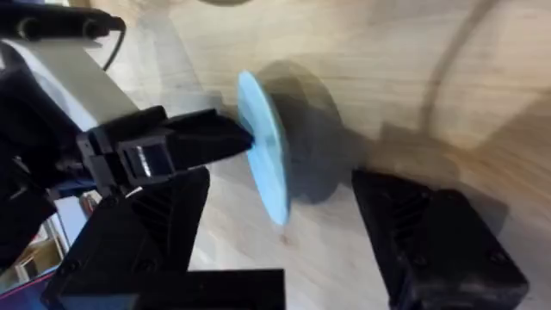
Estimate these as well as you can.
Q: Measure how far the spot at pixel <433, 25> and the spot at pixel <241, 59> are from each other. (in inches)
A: 6 inches.
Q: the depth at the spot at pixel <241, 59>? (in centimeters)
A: 26 centimeters.
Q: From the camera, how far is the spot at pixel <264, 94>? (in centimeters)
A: 19 centimeters.
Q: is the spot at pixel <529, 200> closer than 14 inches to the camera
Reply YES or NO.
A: YES.
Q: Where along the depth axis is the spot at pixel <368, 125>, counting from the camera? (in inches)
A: 8 inches.
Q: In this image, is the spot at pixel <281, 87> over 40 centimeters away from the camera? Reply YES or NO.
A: NO.
